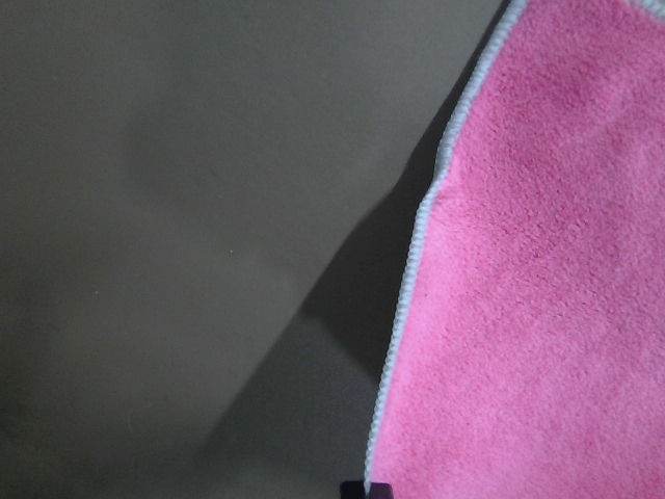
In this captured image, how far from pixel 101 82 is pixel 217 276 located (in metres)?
0.098

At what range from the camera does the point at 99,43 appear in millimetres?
207

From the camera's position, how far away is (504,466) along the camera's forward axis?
22.8cm

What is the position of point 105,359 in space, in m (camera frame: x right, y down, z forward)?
(-0.110, 0.052, 0.234)

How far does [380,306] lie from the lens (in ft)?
0.735

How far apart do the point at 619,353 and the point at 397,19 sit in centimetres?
17.8

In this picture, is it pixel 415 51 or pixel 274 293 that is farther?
pixel 274 293

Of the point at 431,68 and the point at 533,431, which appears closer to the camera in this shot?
the point at 431,68

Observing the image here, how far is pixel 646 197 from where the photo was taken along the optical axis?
207mm

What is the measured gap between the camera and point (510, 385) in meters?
0.225

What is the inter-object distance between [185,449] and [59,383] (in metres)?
0.070

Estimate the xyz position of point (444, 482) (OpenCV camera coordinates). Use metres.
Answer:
(0.052, 0.108, 0.226)

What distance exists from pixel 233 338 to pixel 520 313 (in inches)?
5.26

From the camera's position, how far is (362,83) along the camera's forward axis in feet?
0.676

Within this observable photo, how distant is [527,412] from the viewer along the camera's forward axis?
0.226 meters

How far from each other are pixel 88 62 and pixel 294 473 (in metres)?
0.214

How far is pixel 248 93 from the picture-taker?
0.684 feet

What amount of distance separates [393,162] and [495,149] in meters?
0.044

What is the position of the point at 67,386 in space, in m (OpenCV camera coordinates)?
(-0.131, 0.066, 0.238)

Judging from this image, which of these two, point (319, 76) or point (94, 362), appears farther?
point (94, 362)

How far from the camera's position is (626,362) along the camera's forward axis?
0.221 metres
